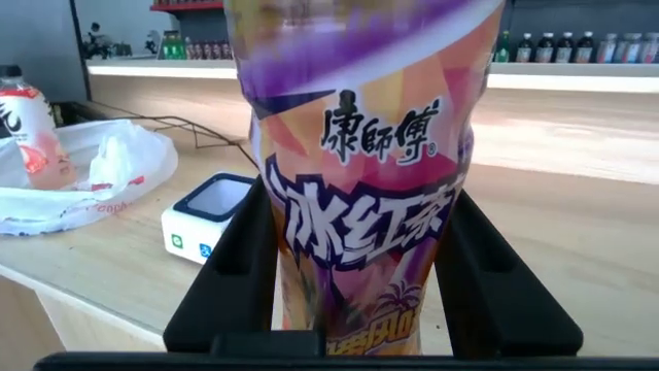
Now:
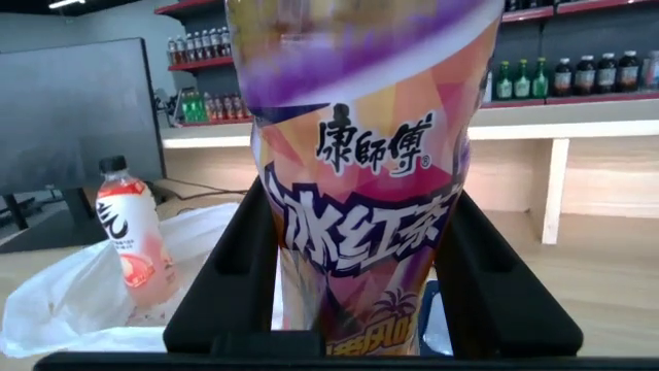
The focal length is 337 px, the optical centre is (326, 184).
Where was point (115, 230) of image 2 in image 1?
[10, 124]
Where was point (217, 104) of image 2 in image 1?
[197, 50]
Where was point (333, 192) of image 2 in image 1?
moved
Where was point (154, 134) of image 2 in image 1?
[79, 59]
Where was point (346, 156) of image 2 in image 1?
moved
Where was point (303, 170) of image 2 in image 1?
moved
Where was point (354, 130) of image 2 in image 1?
moved
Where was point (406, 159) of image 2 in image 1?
moved
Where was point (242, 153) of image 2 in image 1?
[164, 86]
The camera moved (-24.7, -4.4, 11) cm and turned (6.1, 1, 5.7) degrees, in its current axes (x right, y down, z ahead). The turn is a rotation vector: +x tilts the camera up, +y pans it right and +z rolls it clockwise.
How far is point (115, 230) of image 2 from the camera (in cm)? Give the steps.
Match in image 1: (10, 124)
Lens distortion: small
Corrected for the turn = (10, 124) rotated by (-6.1, -1, -5.7) degrees = (-1, 192)
Shift in x = -1 - 115 = -116 px
Pixels from centre = -1 - 326 = -327 px
Depth = (focal length * move right - pixels from centre * move ahead) / shift = (337 * (-24.7) - (-327) * 11) / (-116) = (-8323.9 - (-3597)) / (-116) = -4726.9 / (-116) = 40.7 cm
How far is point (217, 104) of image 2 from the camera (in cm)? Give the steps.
Match in image 1: (197, 50)
Lens distortion: small
Corrected for the turn = (197, 50) rotated by (-6.1, -1, -5.7) degrees = (184, 102)
Shift in x = 184 - 217 = -33 px
Pixels from centre = 184 - 326 = -142 px
Depth = (focal length * move right - pixels from centre * move ahead) / shift = (337 * (-24.7) - (-142) * 11) / (-33) = (-8323.9 - (-1562)) / (-33) = -6761.9 / (-33) = 204.9 cm
